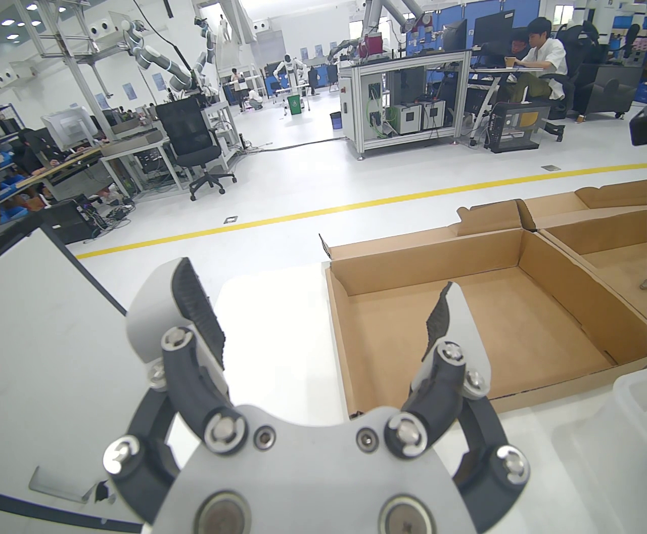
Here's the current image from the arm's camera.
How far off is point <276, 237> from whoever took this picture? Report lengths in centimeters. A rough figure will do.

Roughly 195 cm.

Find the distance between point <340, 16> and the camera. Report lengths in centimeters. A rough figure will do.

Estimated at 425 cm.

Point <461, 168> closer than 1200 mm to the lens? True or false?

False

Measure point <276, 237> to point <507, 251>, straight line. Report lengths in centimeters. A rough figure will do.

~170 cm

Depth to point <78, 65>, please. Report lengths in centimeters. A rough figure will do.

268 cm, roughly.

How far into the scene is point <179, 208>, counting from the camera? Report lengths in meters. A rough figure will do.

Looks like 2.80 m.

